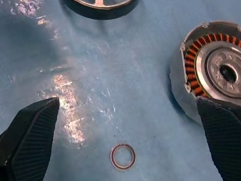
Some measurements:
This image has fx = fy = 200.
Roughly how far is the housing at pixel column 223, row 74 from the point at column 114, row 180 in the actual scene, in millimeters?
123
Is the housing at pixel column 223, row 74 or is the point at column 161, row 41 the farther one from the camera?
point at column 161, row 41
I'd like the distance from the camera to the point at column 87, row 63. Report lengths in millimeters.
180
What's the depth of the point at column 114, row 180 in this frame, in millimeters?
157
How far from the camera would you say the point at column 95, row 72 is, in millimeters?
179
Where along the depth axis is the point at column 141, row 22, counting from the camera, in millimeters?
205
